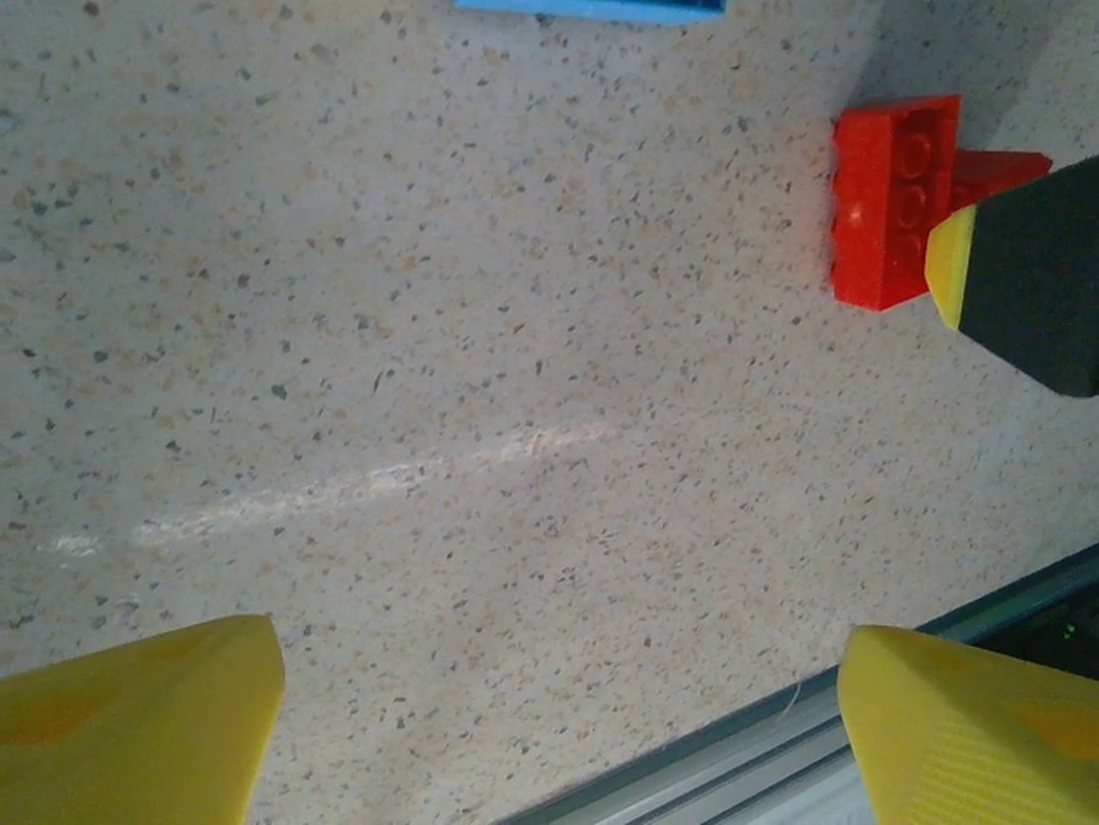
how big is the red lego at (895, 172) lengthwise around 6 cm
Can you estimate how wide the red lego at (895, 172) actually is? around 4 cm
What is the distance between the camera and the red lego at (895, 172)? around 21 cm
